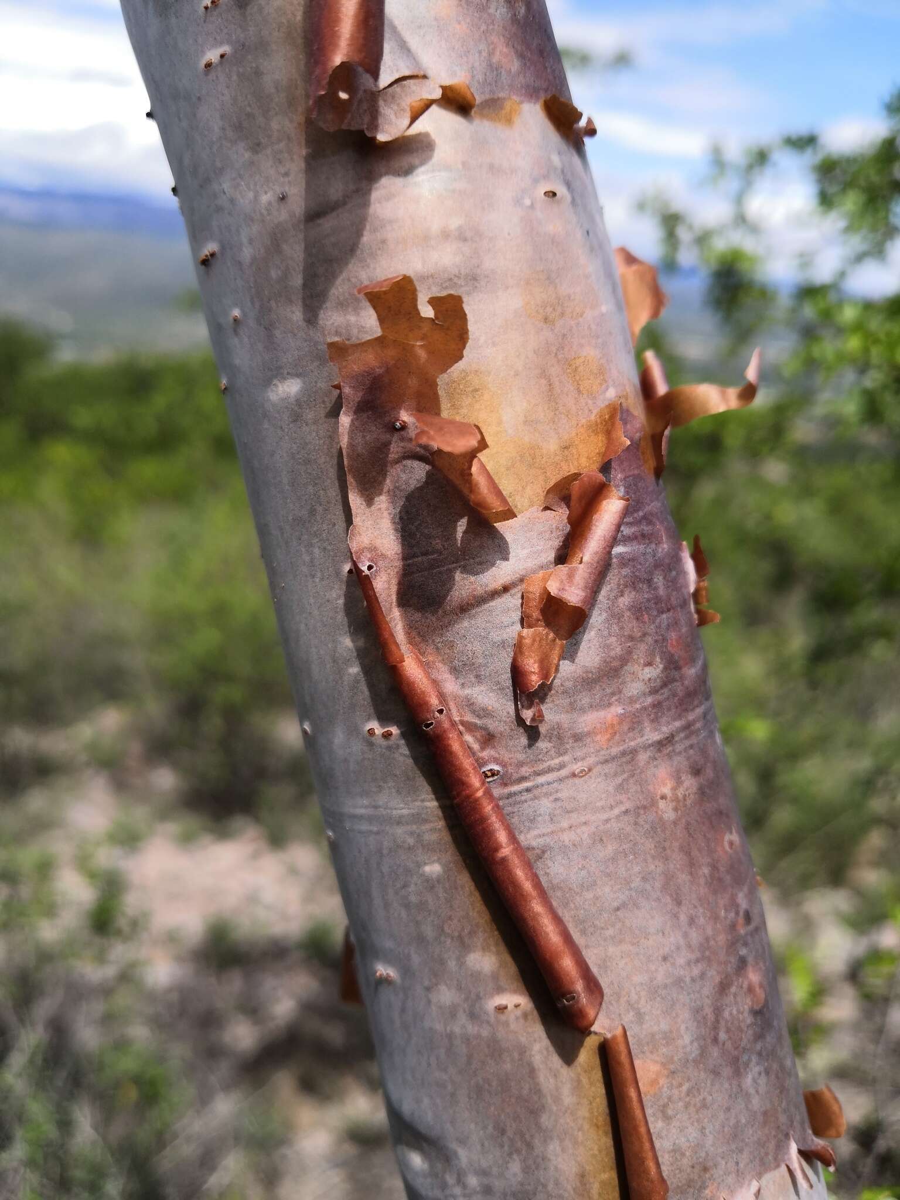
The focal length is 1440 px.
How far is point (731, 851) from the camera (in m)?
0.457
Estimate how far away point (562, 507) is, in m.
0.432
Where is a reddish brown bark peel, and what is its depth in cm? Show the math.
Pixel: (491, 829)
Endpoints: (351, 531), (592, 1023)
Size in the image = √((592 − 351)² + (1023 − 531)²) = 548 px
Physical size ≈ 16.0 cm
Distance from the camera = focal length × physical size / size in the image = 1440 × 16.0 / 548 = 42.0 cm
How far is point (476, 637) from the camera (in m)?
0.426
